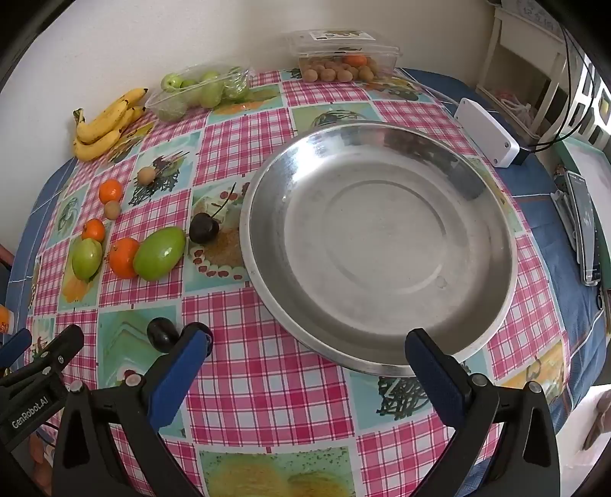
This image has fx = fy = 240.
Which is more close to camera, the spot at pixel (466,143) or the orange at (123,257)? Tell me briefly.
The orange at (123,257) is nearer.
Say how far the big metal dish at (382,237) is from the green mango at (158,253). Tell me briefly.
Straight line: 189 mm.
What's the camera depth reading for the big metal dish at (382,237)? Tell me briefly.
190 mm.
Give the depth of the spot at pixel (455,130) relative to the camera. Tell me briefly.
Estimated at 250 mm.
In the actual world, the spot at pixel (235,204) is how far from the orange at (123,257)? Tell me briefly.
It's about 121 mm.
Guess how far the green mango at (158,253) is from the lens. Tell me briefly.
Estimated at 168 mm.
